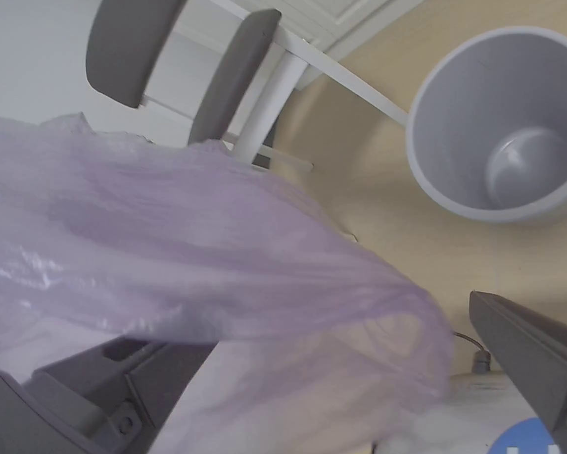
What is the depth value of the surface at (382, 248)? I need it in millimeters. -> Maybe 591 mm.
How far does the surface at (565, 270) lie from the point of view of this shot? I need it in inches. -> The surface at (565, 270) sits about 9.6 in away.
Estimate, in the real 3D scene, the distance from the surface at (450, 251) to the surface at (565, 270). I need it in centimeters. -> I'd say 21.3 cm.
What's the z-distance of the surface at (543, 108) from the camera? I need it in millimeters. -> Somewhere near 220 mm.
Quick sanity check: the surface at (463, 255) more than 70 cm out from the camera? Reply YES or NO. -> NO
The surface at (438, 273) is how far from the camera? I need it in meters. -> Depth: 0.451 m.
